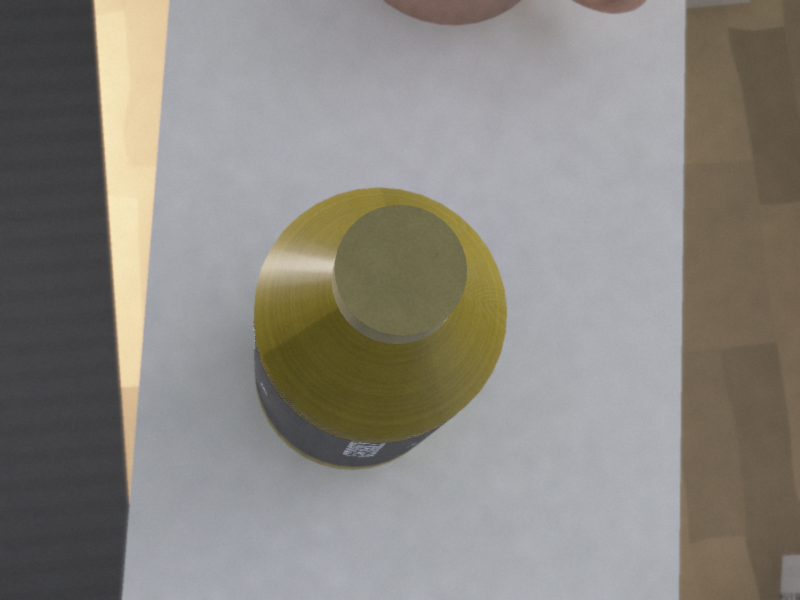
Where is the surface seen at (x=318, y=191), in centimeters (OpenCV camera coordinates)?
(-2.8, -3.8, 51.8)

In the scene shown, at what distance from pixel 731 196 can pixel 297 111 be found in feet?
2.592

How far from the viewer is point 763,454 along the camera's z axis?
47.60 inches

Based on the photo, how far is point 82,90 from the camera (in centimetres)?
194.1

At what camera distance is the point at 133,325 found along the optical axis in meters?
1.180

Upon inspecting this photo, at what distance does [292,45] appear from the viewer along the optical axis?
20.72 inches

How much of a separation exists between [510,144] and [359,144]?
0.177 ft

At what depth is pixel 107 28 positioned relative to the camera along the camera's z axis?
122.1 centimetres

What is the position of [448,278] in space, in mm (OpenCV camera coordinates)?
(11, -5, 334)

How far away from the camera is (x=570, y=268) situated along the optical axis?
0.521m

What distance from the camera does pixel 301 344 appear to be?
0.367m

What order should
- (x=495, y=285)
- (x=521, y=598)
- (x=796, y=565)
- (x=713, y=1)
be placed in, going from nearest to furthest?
(x=495, y=285), (x=521, y=598), (x=796, y=565), (x=713, y=1)

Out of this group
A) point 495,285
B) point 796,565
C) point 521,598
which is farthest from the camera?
point 796,565

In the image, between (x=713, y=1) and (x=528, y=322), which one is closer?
(x=528, y=322)

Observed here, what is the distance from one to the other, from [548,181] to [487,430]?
9.2cm

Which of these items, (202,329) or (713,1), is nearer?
(202,329)

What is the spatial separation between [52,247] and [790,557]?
1.081m

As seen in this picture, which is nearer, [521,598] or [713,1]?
[521,598]

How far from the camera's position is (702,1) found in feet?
4.128

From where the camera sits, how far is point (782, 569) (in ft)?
3.909

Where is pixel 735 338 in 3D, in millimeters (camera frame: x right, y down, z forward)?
(277, 32, 1224)

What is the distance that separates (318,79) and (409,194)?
0.484 feet

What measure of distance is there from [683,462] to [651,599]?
71.4 centimetres
